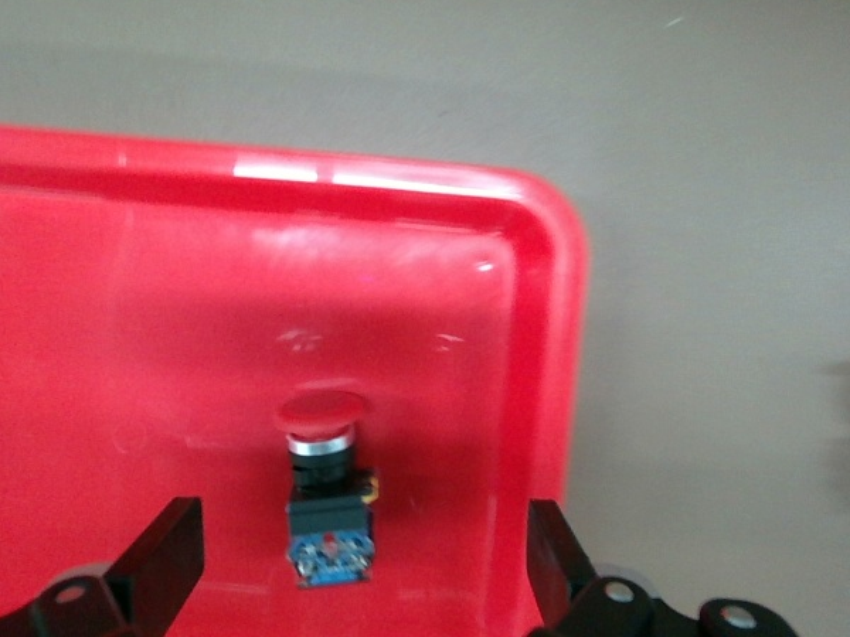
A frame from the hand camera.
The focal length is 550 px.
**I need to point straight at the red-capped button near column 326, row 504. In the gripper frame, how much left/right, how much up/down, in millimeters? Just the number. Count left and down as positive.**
21, 27

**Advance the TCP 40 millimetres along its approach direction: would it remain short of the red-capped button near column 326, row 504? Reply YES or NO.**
YES.

